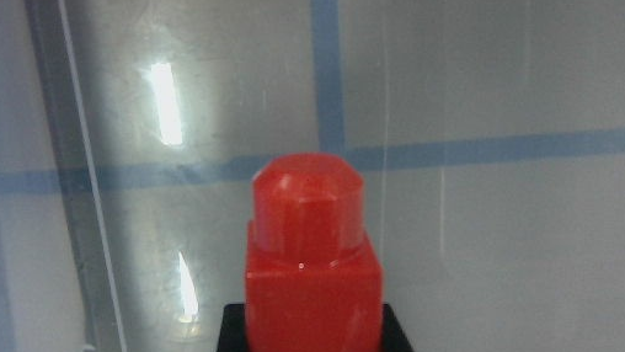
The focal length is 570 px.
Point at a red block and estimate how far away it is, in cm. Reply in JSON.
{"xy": [313, 267], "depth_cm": 13.2}
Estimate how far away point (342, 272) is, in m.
0.131
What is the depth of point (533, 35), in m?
0.208
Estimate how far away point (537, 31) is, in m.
0.208
